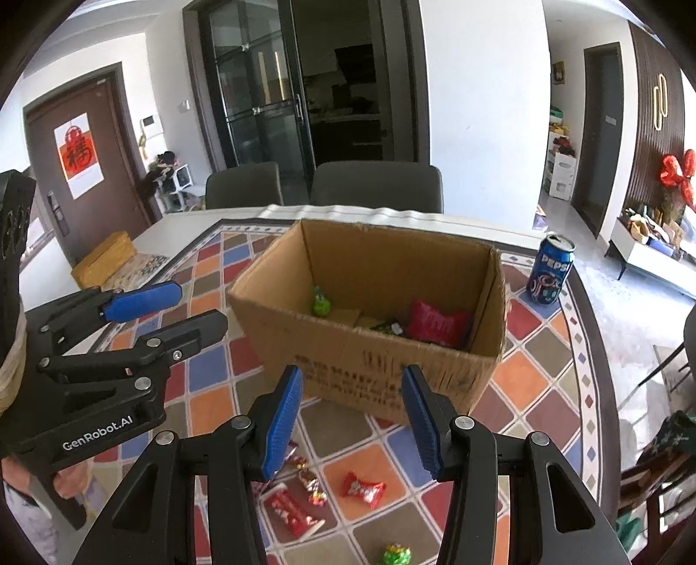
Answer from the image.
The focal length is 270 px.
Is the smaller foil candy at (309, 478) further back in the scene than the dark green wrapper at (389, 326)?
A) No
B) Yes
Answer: A
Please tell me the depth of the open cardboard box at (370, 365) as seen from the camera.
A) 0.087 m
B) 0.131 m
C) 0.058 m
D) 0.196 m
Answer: D
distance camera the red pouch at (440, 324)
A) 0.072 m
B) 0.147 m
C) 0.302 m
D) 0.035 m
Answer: C
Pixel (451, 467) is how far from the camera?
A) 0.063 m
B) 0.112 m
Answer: A
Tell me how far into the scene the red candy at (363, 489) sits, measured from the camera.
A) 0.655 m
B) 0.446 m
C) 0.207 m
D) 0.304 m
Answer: C
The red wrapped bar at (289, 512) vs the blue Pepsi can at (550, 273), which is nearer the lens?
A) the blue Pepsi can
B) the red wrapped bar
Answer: B
